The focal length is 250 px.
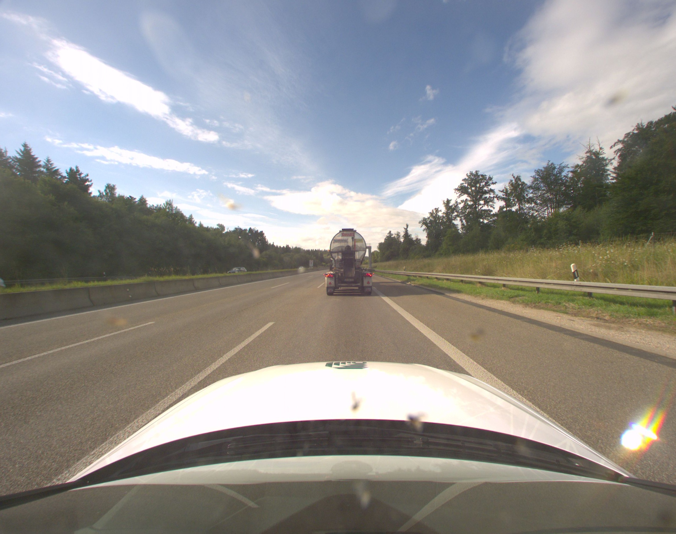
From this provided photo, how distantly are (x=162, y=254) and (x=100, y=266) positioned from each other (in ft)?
36.9

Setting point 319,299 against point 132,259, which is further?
point 132,259

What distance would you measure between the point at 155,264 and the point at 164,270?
2.69 metres

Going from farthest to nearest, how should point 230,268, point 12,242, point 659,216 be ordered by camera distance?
point 230,268 > point 659,216 > point 12,242

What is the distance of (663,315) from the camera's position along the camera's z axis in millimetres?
5980

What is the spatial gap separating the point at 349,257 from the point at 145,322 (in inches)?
353

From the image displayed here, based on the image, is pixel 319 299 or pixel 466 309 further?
pixel 319 299

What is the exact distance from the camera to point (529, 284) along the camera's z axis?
10070 millimetres

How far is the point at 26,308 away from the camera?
8264 mm

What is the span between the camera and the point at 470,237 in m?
68.9

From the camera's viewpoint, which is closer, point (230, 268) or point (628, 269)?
point (628, 269)

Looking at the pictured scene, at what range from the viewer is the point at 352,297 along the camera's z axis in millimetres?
12362

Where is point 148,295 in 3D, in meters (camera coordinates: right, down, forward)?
(-10.19, 1.52, 13.23)

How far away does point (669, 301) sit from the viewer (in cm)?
694

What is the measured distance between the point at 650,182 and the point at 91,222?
2678 inches

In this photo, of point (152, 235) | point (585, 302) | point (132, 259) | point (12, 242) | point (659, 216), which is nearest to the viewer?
point (585, 302)

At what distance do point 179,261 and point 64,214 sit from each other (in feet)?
71.7

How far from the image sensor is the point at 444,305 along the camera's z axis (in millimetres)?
9605

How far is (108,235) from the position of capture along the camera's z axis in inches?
1316

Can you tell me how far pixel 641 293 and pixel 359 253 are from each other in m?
10.1

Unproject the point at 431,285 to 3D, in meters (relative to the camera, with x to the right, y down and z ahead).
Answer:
(6.16, 1.39, 17.49)

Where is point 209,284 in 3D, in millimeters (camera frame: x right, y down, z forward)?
(-10218, 1436, 19394)

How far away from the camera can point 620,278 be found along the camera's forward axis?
9.30 metres
